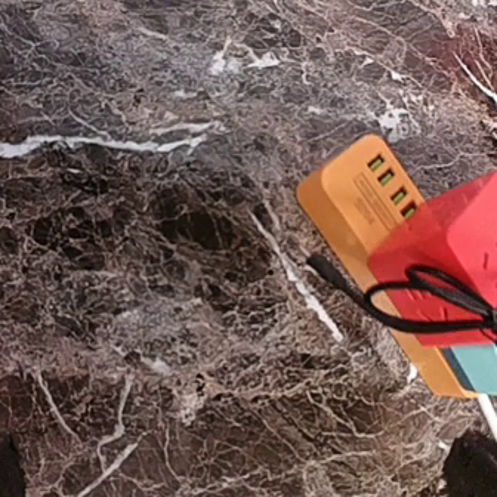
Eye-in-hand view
If you stuck a marker halfway between the red cube socket seen at 477,234 and the orange USB power strip seen at 363,194, which side of the marker would the orange USB power strip seen at 363,194 be on, left or right?
A. left
B. right
A.

Reading this photo left to right like a line of text, which comes first, the orange USB power strip seen at 363,194 or the red cube socket seen at 477,234?
A. the red cube socket
B. the orange USB power strip
B.

